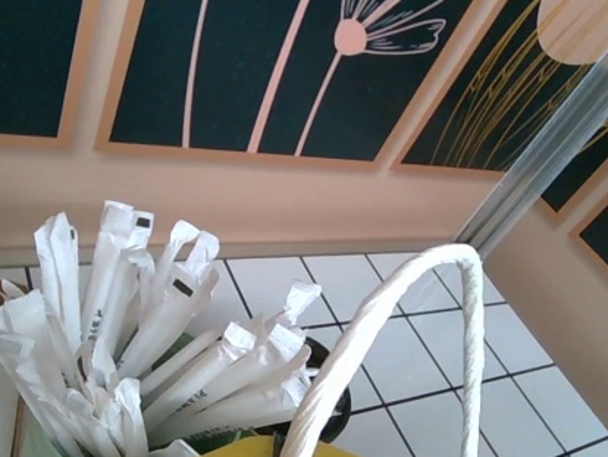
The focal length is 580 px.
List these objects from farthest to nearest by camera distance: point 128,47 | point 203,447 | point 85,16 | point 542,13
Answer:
1. point 542,13
2. point 128,47
3. point 85,16
4. point 203,447

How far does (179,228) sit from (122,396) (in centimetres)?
10.3

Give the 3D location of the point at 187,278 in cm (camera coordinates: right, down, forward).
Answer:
(-5.3, 2.3, 25.8)

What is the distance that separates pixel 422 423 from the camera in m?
0.568

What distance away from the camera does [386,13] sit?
1.750ft

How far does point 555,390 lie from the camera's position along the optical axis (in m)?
0.698

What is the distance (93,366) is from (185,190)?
38.2 centimetres

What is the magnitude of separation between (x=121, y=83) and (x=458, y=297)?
496mm

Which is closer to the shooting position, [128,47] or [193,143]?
[128,47]

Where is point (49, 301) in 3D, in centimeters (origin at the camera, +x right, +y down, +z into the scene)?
(-11.3, 3.3, 25.1)

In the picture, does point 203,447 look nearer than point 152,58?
Yes

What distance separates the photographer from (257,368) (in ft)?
0.847

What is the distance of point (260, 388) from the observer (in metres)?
0.263

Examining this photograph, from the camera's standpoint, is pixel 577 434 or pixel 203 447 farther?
pixel 577 434

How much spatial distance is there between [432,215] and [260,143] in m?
0.337

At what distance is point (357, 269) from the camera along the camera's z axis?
27.85 inches

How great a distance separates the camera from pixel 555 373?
72.3cm

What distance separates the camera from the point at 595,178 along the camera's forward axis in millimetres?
770

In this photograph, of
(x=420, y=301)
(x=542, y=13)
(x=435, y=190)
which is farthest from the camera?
(x=435, y=190)

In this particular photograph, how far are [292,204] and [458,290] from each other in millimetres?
259

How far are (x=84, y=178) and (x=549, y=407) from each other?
563mm

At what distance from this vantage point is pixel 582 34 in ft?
2.225

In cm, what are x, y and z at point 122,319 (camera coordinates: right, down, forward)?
(-9.2, 4.6, 28.9)
